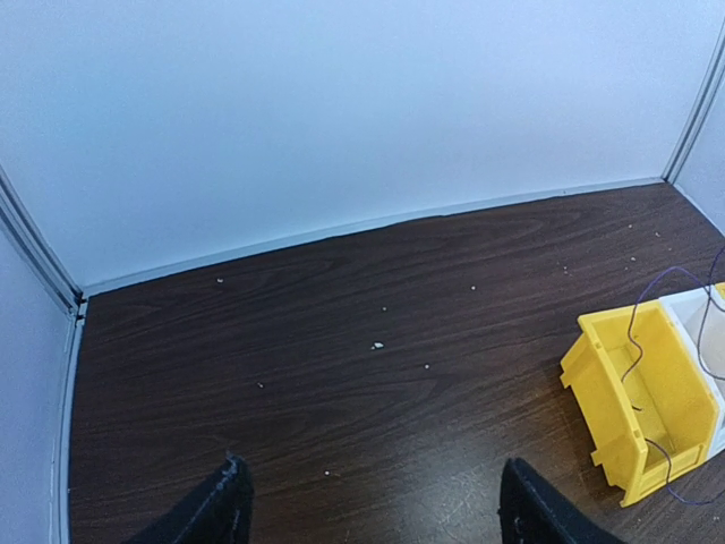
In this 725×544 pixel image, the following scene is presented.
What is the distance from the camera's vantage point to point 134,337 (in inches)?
15.41

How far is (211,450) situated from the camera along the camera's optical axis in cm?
31.3

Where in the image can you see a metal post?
(34, 252)

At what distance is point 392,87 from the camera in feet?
1.327

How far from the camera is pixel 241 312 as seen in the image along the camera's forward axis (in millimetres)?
420

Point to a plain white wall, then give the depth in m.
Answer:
[340, 113], 0.413 m

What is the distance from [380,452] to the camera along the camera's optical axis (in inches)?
12.56

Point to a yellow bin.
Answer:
(634, 397)

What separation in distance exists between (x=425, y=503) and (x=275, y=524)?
0.423 ft

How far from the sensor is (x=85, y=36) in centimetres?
24.6

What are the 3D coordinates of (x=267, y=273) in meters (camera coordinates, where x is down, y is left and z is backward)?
(-0.012, 0.129, -0.460)

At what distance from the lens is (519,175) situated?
0.563 metres

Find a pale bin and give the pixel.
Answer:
[708,323]

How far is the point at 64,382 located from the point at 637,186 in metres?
1.008

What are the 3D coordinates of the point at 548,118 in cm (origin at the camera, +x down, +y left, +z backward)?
(-24.7, -26.6, -49.5)

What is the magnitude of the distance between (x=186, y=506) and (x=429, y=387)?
1.041 ft

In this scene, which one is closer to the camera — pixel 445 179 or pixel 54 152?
pixel 54 152

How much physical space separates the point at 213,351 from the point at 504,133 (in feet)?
1.564

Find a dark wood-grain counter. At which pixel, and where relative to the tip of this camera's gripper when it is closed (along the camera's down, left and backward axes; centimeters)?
(340, 329), offset (-0.4, 3.5, -31.4)

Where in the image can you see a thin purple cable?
[631, 340]

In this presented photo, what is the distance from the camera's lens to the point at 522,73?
42.9 centimetres

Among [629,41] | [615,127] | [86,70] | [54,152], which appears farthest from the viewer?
[615,127]

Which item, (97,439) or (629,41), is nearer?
(97,439)
